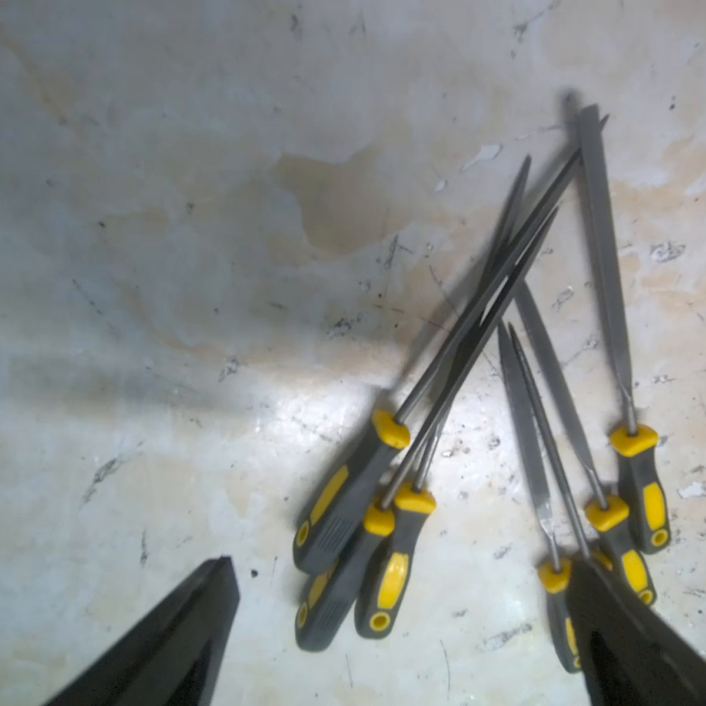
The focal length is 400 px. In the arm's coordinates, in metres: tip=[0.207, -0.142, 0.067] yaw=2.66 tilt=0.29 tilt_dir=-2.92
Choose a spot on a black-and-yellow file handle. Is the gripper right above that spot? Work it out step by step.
Black-and-yellow file handle: pixel (335, 513)
Going straight down, the gripper lands at: (383, 472)
Error right in the image ≈ -0.017 m
Error up in the image ≈ -0.012 m
Image right, in the arm's axes = (cos(yaw), sin(yaw)) = (cos(2.66), sin(2.66)) = (-0.886, 0.463)
Image up, in the arm's axes = (-sin(yaw), cos(yaw)) = (-0.463, -0.886)
Move = error right × image right + error up × image up = -0.017 × (-0.886, 0.463) + (-0.012) × (-0.463, -0.886) = (0.021, 0.003) m
New position = tip + move = (0.207, -0.142) + (0.021, 0.003) = (0.228, -0.139) m
Distance to move = √(0.021² + 0.003²) = 0.021 m
Lined up (within 0.02 m)? 0.021 ≥ 0.02, so no
